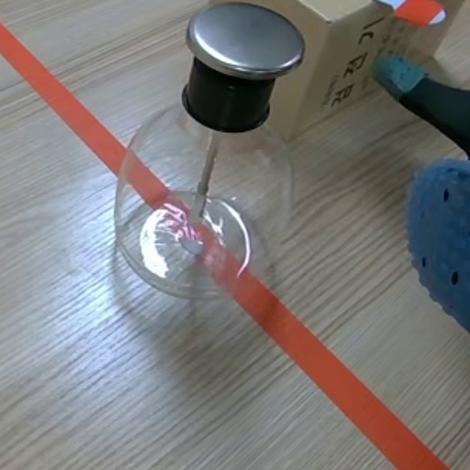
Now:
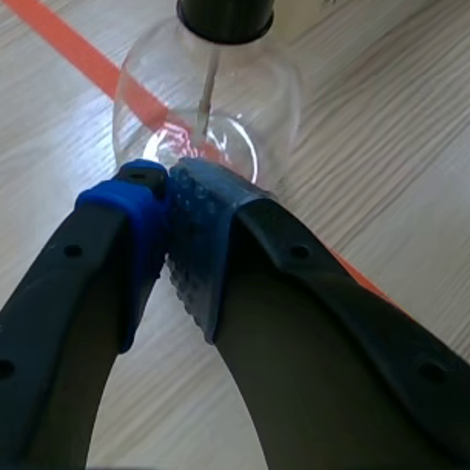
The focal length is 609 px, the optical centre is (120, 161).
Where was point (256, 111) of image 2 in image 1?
[252, 200]
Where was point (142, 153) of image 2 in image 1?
[141, 229]
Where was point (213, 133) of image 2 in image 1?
[209, 216]
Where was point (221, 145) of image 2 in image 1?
[216, 228]
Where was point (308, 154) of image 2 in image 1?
[299, 244]
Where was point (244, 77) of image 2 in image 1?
[242, 167]
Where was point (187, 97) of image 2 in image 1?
[187, 181]
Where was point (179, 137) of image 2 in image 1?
[177, 218]
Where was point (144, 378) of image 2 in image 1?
[123, 448]
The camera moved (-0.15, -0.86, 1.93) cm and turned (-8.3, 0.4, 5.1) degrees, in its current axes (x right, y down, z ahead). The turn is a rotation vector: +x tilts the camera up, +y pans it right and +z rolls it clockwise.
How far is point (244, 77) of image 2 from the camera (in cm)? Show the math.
Same point in image 1: (242, 167)
Lens distortion: small
With the camera's turn undone = (242, 167) rotated by (8.3, -0.4, -5.1) degrees = (235, 68)
Shift in x = 235 - 244 = -9 px, too small to triangulate
Depth by eye ≈ 26.2 cm
